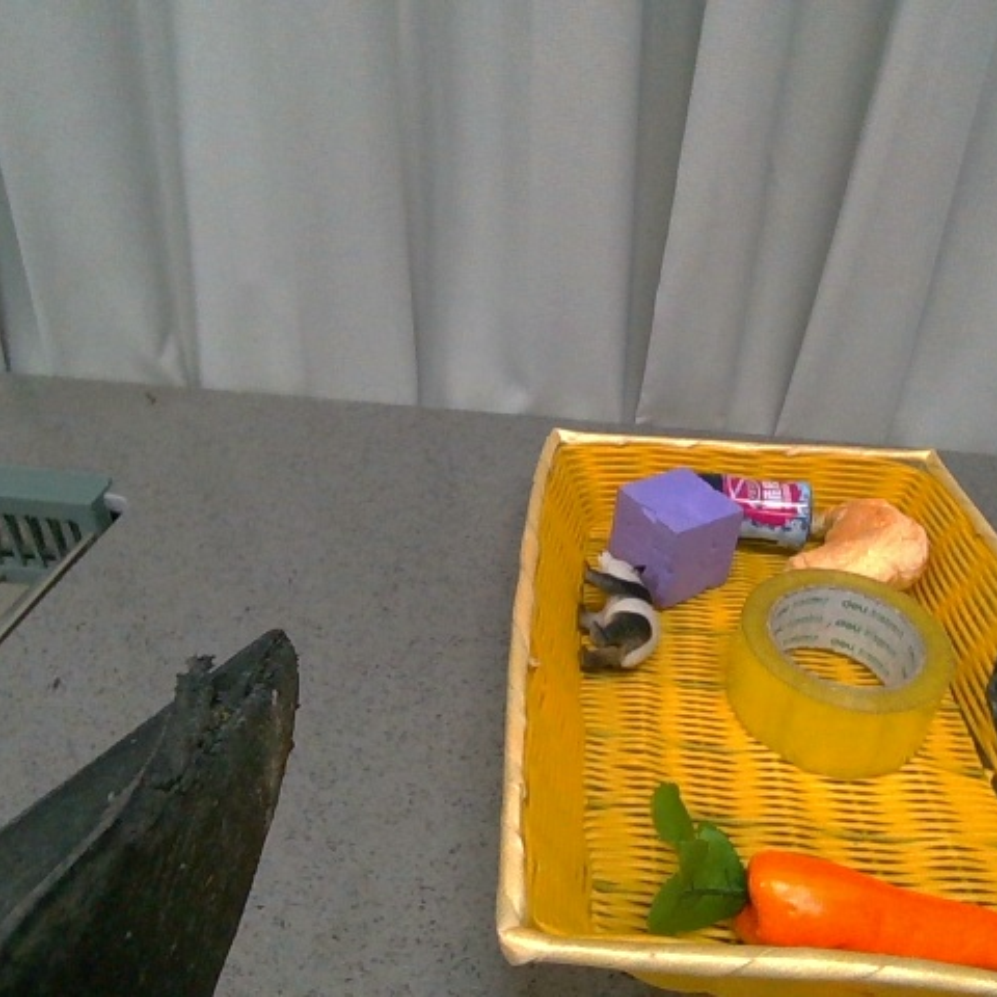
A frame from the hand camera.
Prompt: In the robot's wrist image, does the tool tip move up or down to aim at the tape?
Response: It's down.

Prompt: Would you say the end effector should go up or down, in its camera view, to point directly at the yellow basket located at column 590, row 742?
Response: Looks like down.

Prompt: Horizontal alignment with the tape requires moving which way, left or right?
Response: It's right for the tape.

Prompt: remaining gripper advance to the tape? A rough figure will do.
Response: Looks like 0.22 meters.

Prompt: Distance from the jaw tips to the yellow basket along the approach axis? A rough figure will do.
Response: That'd be 0.23 meters.

